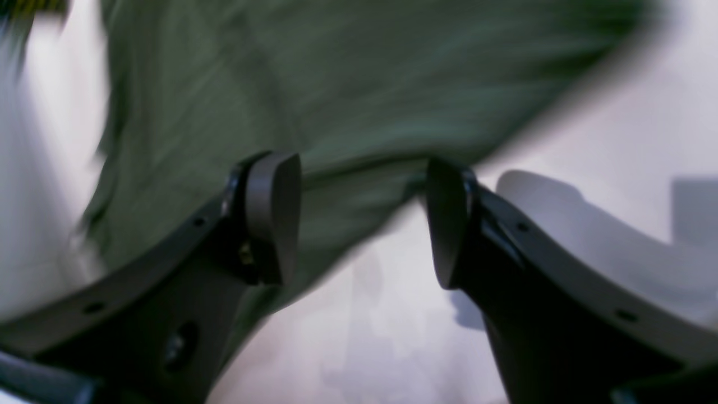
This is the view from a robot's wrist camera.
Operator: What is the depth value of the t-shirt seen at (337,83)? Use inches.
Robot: 8 in.
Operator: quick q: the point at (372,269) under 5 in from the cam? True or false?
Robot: False.
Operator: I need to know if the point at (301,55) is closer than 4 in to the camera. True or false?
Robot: False.
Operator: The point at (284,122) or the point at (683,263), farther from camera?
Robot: The point at (284,122).
